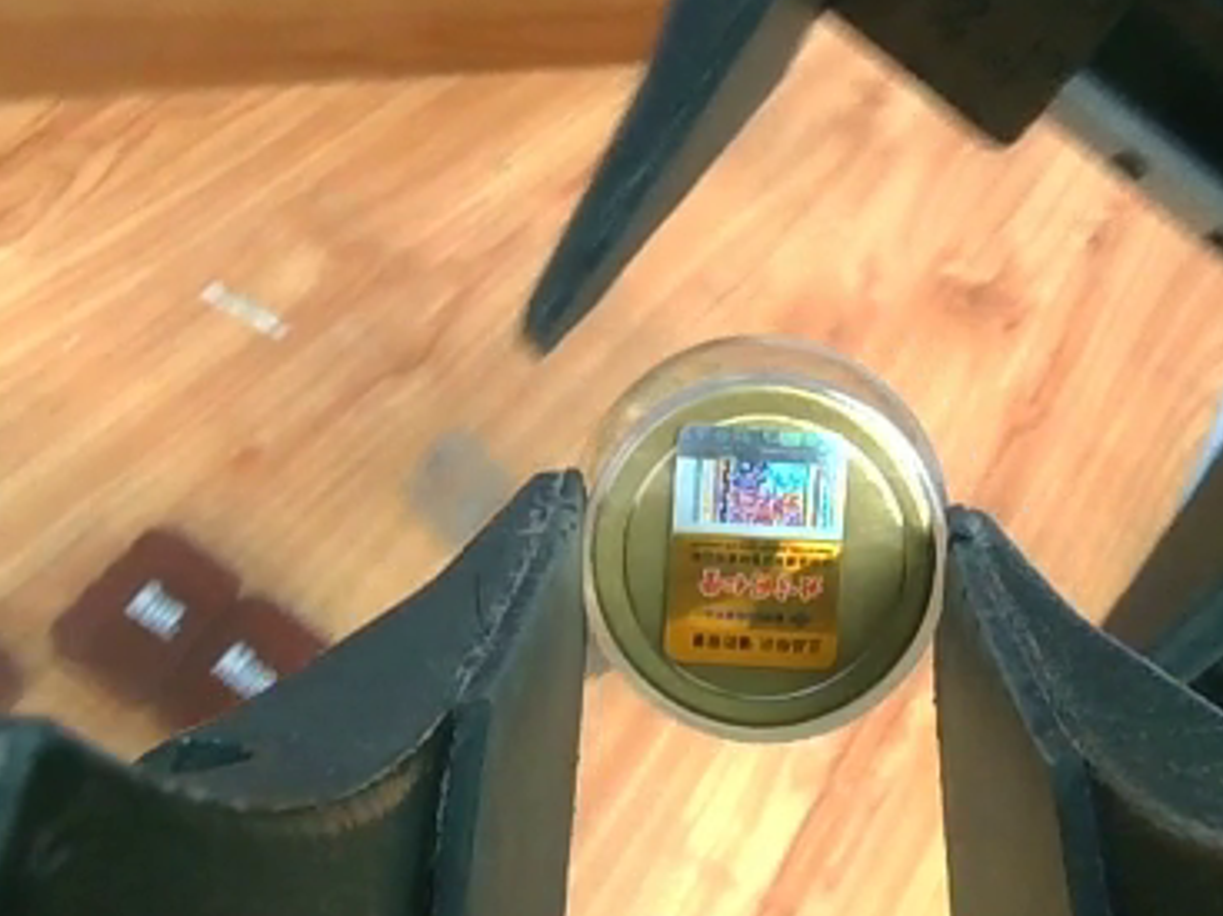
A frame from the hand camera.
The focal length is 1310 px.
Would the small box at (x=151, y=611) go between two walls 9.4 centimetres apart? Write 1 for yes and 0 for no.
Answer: 1
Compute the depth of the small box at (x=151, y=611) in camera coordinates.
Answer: It's 31.1 centimetres away.
